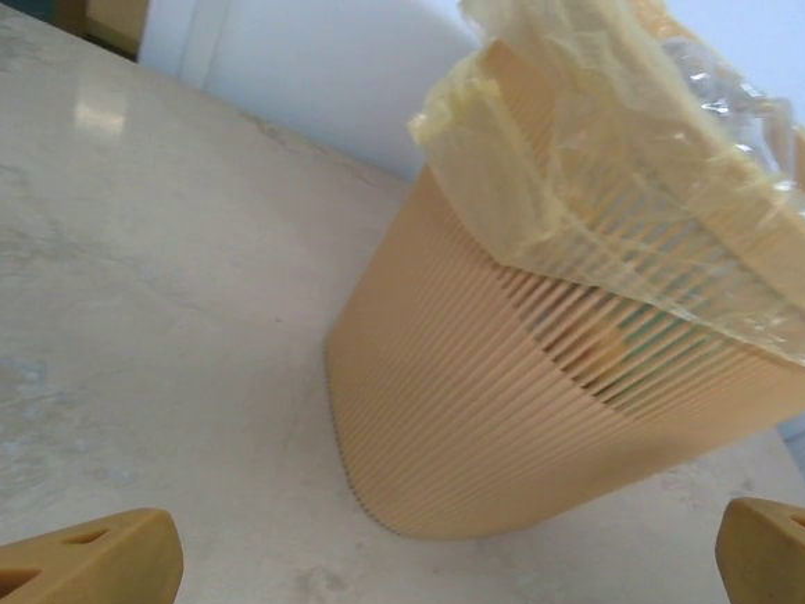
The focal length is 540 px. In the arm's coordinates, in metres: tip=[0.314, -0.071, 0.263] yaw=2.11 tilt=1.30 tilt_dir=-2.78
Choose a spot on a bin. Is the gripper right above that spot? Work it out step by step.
Bin: at (517, 381)
Spot straight below the gripper: below the picture
Offset right in the picture ≈ 0.084 m
Offset up in the picture ≈ 0.120 m
Picture right, in the arm's axes = (cos(yaw), sin(yaw)) = (cos(2.11), sin(2.11)) = (-0.513, 0.858)
Picture up, in the arm's axes = (-sin(yaw), cos(yaw)) = (-0.858, -0.513)
Move = offset right * picture right + offset up * picture up = 0.084 * (-0.513, 0.858) + 0.120 * (-0.858, -0.513) = (-0.146, 0.011) m
Target = tip + move = (0.314, -0.071) + (-0.146, 0.011) = (0.168, -0.060) m
Length of the move = sqrt((-0.146)^2 + 0.011^2) = 0.146 m
Lined up (within 0.02 m)? 0.146 >= 0.02, so no
